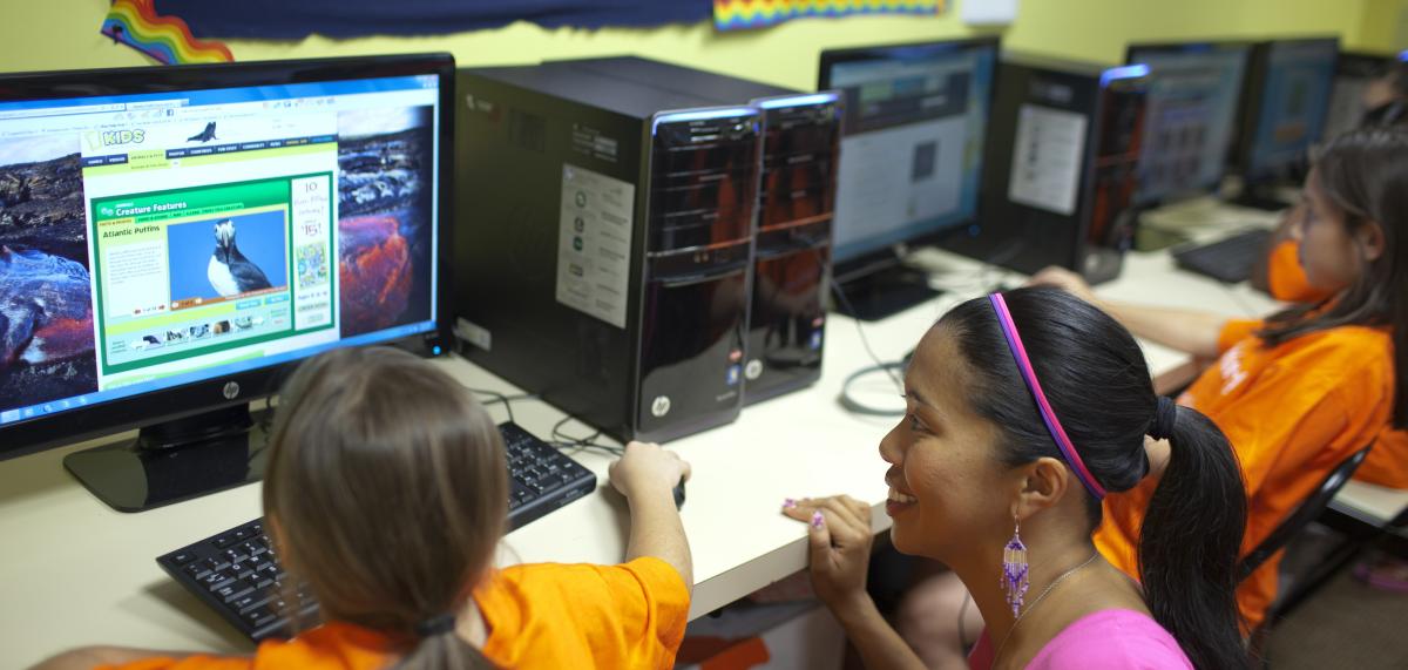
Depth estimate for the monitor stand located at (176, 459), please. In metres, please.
Roughly 1.7 m.
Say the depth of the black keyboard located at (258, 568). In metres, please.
The camera is 1.6 m from the black keyboard located at (258, 568).
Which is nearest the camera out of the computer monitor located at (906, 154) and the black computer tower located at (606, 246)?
the black computer tower
